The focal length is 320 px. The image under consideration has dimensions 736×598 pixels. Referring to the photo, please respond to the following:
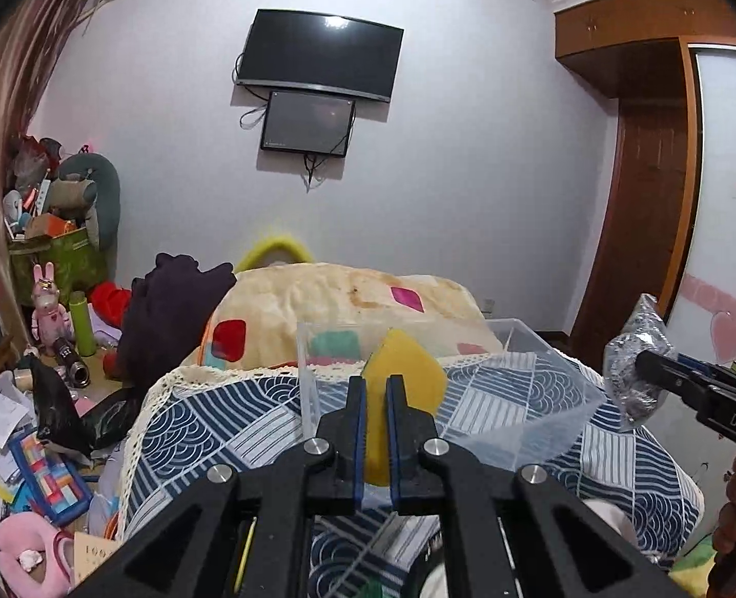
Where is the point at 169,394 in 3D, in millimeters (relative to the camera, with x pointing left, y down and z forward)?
(213, 100, 277)

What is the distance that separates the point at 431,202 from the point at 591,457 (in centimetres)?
153.9

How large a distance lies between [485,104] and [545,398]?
172.9cm

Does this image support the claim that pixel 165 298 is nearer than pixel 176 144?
Yes

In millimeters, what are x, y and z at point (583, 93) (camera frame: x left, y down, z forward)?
(-1528, -1507, 1505)

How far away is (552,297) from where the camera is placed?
2.091m

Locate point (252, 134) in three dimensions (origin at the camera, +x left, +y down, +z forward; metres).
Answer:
(0.550, -0.778, 1.277)

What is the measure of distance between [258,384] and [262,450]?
0.090 metres

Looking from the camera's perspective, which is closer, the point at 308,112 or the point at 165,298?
the point at 165,298

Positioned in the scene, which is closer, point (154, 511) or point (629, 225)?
point (154, 511)

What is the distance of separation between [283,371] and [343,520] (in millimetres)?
198

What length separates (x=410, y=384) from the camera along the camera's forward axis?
13.3cm

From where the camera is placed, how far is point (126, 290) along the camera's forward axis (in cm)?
80.2

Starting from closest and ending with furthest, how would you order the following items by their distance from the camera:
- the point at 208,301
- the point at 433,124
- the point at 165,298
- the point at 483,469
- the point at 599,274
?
the point at 483,469 → the point at 165,298 → the point at 208,301 → the point at 433,124 → the point at 599,274

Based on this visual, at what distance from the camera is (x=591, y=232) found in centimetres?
195.6

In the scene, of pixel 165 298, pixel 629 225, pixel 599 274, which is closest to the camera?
pixel 165 298

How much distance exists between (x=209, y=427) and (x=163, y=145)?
5.015ft

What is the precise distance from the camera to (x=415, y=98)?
137.0cm

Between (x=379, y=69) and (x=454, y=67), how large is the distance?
17.83 inches

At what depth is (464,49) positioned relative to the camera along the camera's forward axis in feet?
4.240

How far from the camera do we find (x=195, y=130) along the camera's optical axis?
1192 millimetres

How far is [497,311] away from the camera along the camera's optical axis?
78.78 inches

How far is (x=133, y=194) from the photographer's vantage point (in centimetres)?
120.8
